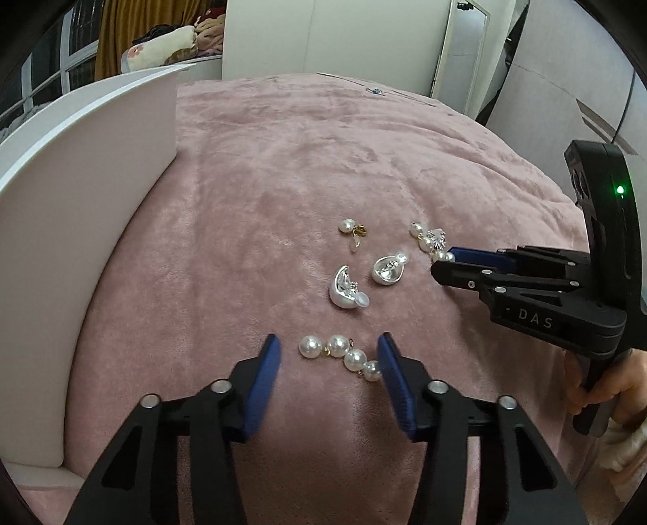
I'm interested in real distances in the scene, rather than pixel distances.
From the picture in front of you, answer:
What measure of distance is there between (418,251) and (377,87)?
1.944 ft

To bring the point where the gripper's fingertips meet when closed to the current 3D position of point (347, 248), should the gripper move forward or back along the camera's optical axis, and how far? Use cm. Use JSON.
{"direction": "forward", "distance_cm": 3.5}

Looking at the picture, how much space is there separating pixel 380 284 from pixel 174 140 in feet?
0.75

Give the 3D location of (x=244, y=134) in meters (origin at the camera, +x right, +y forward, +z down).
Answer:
(-0.094, 0.240, -0.167)

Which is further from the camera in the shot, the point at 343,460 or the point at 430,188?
the point at 430,188

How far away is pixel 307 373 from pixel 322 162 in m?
0.20

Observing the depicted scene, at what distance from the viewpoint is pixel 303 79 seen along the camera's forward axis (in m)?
0.45

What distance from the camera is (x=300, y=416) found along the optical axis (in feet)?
0.33

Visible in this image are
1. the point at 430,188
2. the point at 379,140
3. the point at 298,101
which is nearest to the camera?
the point at 430,188

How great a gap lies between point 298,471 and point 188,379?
6.6cm

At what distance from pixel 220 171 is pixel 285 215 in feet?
0.28

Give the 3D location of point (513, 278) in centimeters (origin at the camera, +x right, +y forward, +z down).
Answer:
(10.9, 11.5, 0.0)

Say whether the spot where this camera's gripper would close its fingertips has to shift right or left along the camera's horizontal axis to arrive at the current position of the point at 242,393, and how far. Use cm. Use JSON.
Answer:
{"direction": "left", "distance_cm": 2.8}

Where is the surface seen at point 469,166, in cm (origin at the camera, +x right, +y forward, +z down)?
(21.6, 30.1, -16.8)

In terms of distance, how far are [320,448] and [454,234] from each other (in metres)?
0.20

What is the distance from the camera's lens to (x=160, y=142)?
0.15 m

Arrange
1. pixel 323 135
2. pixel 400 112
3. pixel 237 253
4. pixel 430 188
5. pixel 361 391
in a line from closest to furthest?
pixel 361 391, pixel 237 253, pixel 430 188, pixel 323 135, pixel 400 112

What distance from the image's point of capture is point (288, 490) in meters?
0.08

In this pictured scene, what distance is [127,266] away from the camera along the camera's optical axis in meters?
0.12

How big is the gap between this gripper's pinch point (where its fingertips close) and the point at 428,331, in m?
0.06

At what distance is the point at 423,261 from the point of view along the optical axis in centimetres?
17.4

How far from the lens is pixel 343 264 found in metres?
0.16

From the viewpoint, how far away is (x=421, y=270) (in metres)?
0.17

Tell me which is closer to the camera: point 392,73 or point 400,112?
point 400,112

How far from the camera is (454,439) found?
1.97 inches

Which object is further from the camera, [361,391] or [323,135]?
[323,135]

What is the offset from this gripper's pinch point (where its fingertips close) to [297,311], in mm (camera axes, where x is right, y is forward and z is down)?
(-15, 2, -17)
